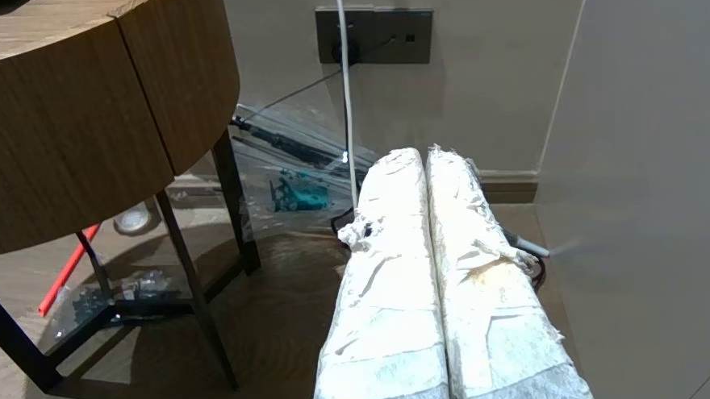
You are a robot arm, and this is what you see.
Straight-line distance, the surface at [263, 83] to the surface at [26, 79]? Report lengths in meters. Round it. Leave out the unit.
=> 0.54
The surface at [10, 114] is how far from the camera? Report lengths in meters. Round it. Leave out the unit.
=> 0.34
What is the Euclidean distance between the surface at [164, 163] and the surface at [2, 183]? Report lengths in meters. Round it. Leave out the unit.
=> 0.12
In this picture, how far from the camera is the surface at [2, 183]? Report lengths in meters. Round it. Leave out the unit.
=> 0.37
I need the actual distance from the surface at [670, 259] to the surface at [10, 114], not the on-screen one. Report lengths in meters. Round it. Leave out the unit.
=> 0.59
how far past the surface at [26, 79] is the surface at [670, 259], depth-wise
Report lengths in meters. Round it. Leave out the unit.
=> 0.18
